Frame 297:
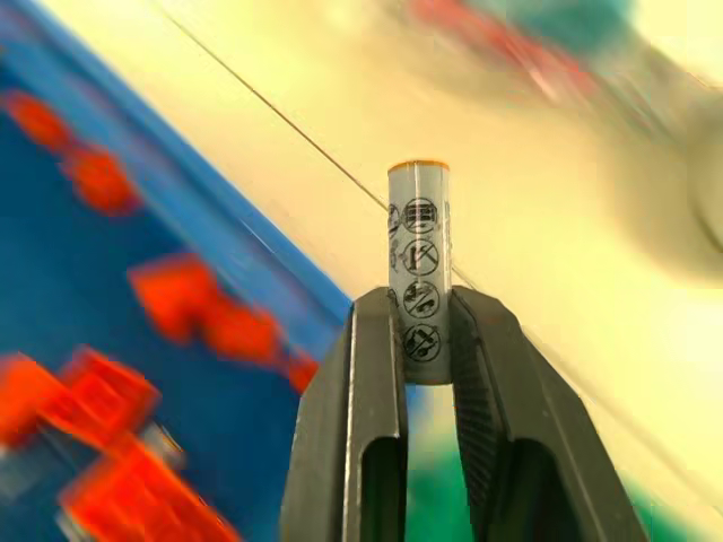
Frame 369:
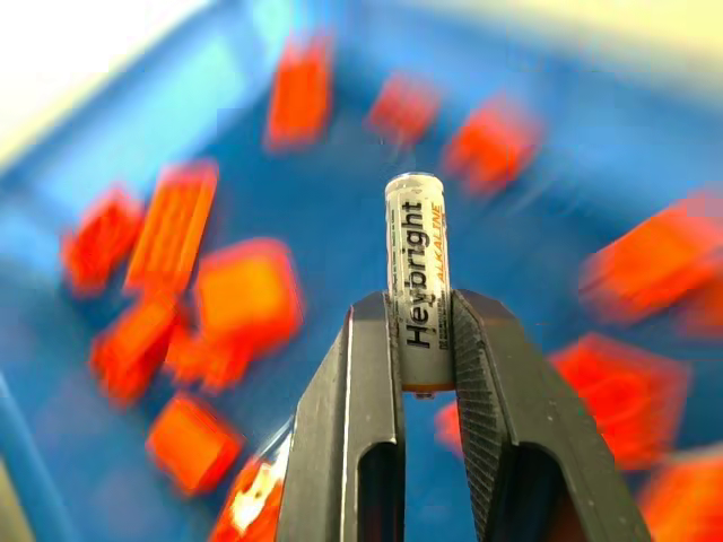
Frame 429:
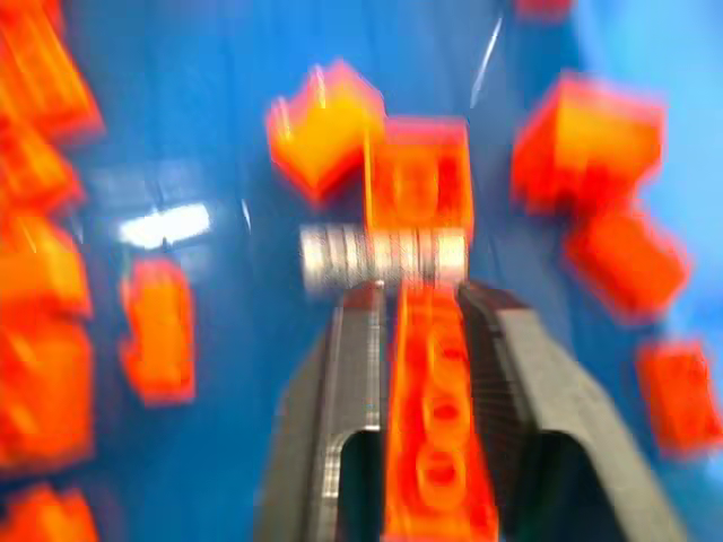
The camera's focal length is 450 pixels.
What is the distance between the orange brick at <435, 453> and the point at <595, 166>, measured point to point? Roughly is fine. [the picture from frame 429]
9 cm
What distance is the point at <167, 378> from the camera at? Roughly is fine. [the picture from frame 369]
20 cm
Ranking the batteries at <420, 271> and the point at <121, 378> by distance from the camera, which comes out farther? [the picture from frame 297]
the point at <121, 378>
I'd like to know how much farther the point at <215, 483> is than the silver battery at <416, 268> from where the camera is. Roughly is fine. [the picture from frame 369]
8 cm
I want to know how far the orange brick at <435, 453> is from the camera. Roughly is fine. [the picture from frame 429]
11 cm
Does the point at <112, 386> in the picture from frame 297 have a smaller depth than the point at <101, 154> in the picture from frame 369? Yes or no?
yes
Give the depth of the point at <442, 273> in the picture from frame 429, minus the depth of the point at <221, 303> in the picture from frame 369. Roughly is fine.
-6 cm
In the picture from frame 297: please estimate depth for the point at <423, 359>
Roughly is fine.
9 cm
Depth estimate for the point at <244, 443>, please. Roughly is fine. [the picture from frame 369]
18 cm
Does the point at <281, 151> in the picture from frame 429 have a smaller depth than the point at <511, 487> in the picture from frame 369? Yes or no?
no
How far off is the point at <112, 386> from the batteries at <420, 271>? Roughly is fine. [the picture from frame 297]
16 cm
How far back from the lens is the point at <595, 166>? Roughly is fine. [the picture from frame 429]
13 cm
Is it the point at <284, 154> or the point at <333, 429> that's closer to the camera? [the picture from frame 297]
the point at <333, 429>
